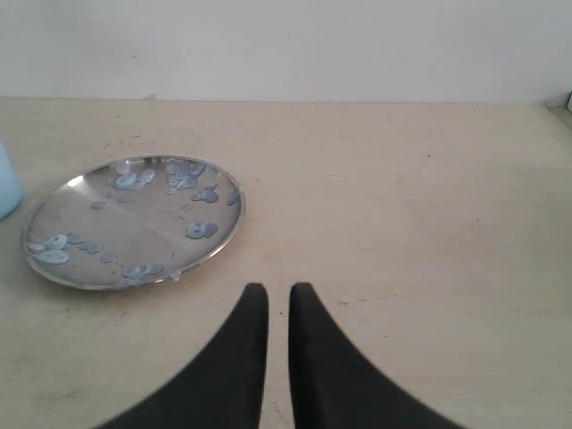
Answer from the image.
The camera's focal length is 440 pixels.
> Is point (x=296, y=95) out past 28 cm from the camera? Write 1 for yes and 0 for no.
1
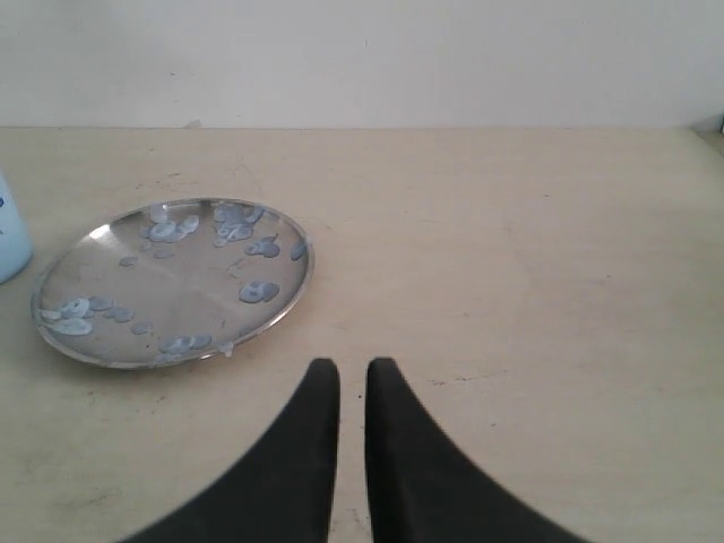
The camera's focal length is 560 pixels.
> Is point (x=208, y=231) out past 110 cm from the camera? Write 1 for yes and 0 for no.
0
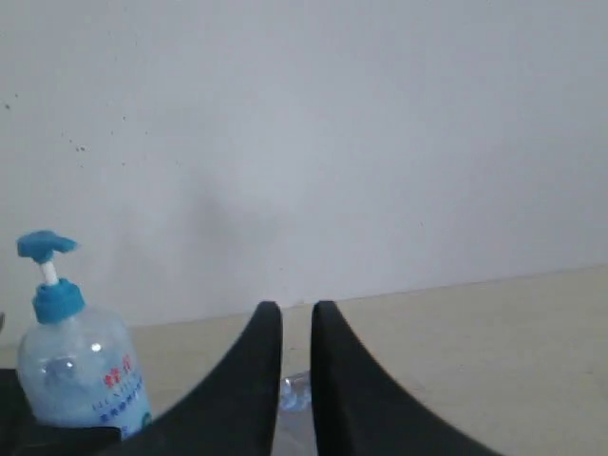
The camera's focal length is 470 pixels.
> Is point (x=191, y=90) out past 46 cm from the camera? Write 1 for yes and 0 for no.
1
